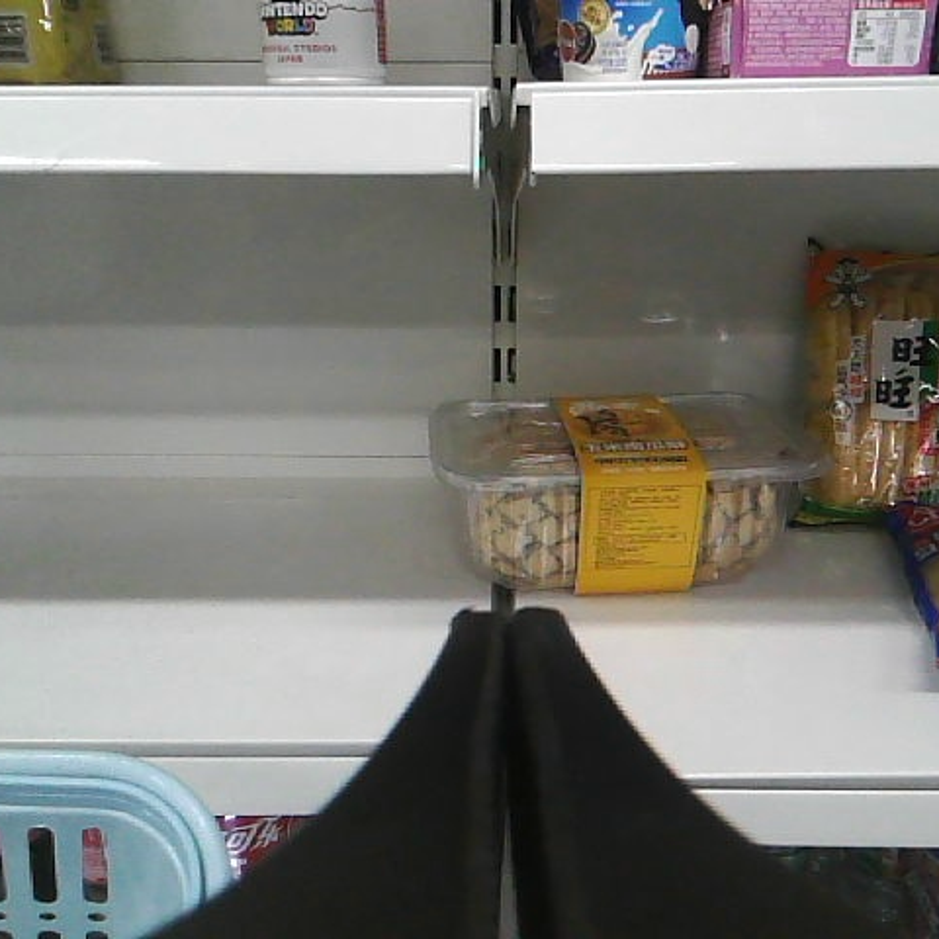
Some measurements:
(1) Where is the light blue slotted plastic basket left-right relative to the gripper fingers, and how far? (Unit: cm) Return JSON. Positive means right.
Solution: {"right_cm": -14.7}
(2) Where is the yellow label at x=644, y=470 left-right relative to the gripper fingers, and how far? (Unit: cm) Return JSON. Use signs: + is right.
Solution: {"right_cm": 8.5}
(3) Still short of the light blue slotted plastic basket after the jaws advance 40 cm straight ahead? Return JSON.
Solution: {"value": false}
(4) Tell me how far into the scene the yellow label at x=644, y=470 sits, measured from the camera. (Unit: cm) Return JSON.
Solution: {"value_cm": 55.2}
